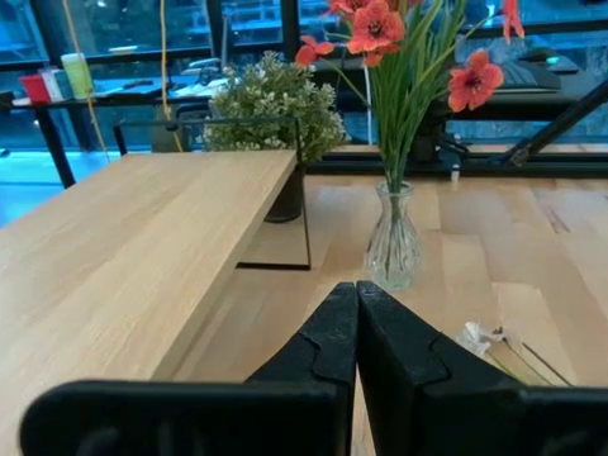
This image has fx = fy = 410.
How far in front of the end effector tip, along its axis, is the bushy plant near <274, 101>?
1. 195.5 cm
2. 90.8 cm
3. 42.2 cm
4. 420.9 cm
3
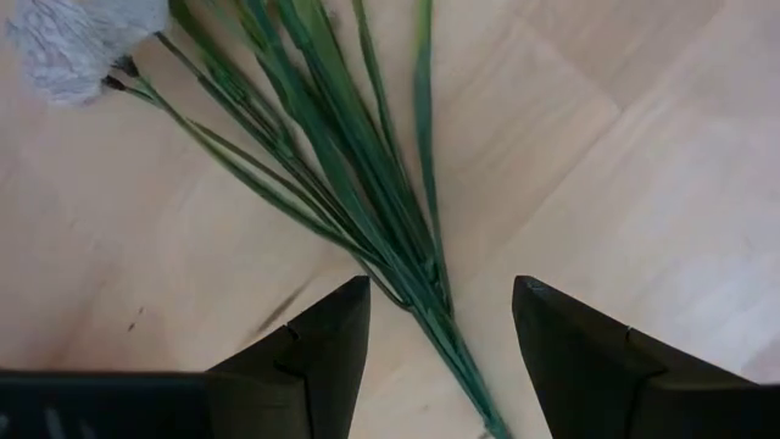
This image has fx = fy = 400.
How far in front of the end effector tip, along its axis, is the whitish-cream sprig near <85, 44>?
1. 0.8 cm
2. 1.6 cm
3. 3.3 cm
3
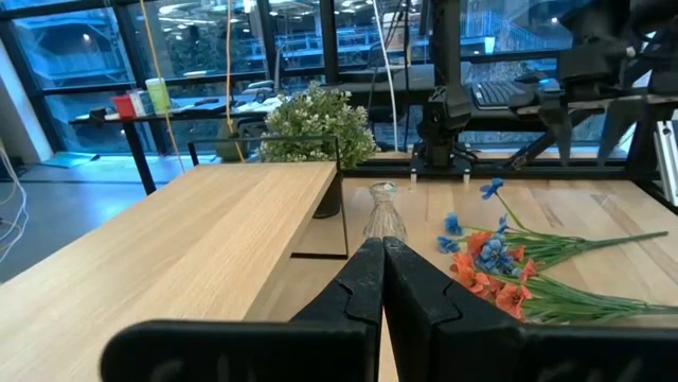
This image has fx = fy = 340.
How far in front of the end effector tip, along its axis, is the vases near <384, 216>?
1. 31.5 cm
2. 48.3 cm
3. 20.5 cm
1
